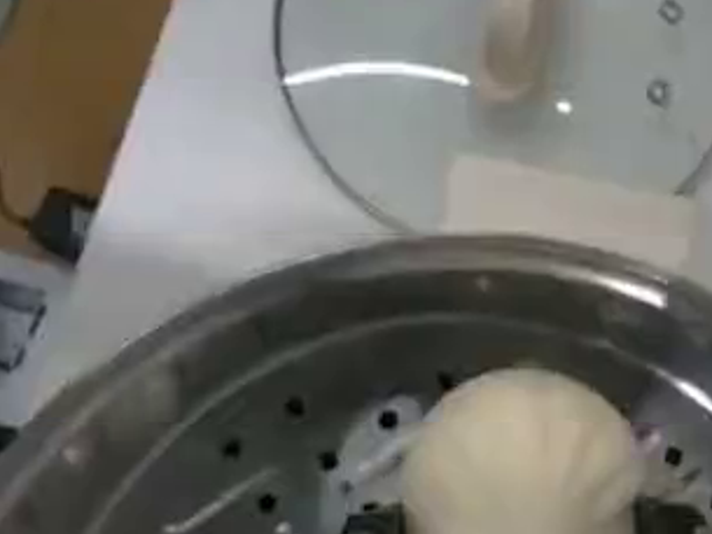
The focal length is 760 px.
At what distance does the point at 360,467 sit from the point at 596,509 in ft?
0.338

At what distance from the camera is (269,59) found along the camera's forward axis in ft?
1.632

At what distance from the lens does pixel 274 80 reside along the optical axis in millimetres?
492

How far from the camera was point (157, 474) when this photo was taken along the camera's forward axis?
0.259 metres

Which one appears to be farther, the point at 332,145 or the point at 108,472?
the point at 332,145

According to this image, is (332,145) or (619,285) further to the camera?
(332,145)

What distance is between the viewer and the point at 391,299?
24.4 cm

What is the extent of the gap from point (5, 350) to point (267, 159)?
706 mm

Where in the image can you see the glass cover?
[412, 38]

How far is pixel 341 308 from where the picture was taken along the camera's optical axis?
24.8cm

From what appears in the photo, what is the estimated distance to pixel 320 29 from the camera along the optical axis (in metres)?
0.497

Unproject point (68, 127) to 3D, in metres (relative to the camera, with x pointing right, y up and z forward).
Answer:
(-0.450, 0.220, 1.338)

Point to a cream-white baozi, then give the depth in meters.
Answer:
(517,479), 0.179 meters

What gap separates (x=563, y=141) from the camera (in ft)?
1.481

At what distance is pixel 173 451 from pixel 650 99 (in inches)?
13.60

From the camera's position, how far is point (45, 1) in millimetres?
1424

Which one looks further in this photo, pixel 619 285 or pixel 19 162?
pixel 19 162

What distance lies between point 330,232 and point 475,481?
11.22 inches

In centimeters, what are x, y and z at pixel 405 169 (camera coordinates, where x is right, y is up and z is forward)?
(3.1, 5.7, 45.9)
